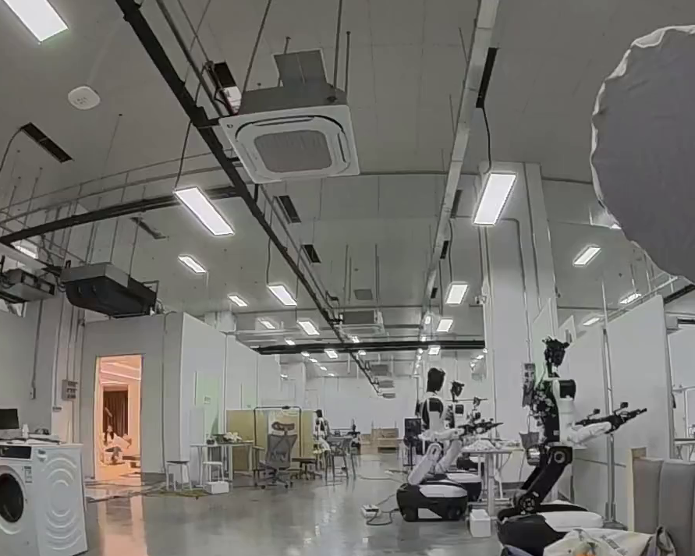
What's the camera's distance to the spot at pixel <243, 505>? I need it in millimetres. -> Roughly 5017 mm.
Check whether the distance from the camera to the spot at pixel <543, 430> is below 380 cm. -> Yes
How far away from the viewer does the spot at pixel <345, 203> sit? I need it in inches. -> I'd estimate 326.3 in.
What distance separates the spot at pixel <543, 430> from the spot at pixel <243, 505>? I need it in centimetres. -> roughly 402.6 cm
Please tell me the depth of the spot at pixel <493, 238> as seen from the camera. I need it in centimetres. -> Depth: 703.0 cm.
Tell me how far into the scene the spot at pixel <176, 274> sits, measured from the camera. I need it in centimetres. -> Looks like 819.8 cm.
